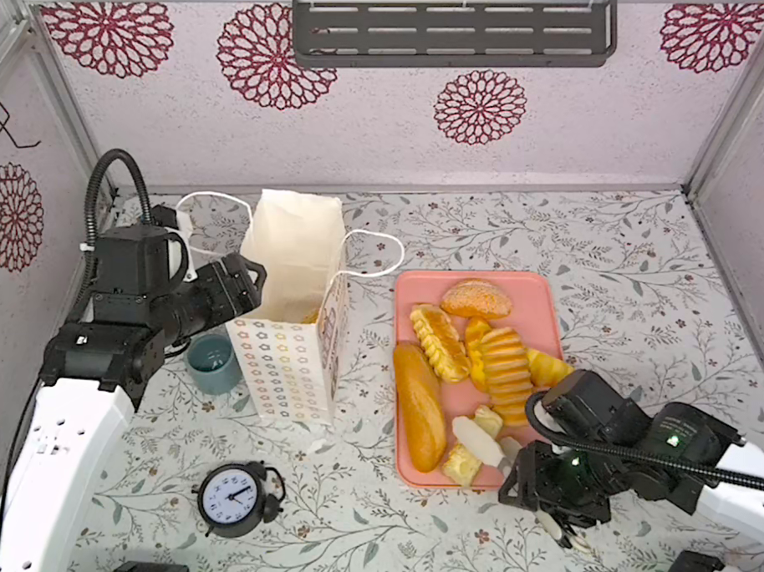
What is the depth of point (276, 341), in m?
0.758
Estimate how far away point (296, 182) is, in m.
1.264
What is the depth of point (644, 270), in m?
1.116
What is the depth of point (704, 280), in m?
1.106
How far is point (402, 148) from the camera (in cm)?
122.3
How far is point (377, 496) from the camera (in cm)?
86.0
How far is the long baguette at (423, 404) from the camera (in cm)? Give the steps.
Opposite edges: (411, 340), (435, 469)
True size ≈ 19.3 cm
Size in pixels = sqrt((435 - 411)^2 + (469 - 340)^2) = 131 px
Focal length ≈ 620 px
Depth = focal length * true size / size in pixels = 620 * 19.3 / 131 = 91.3 cm
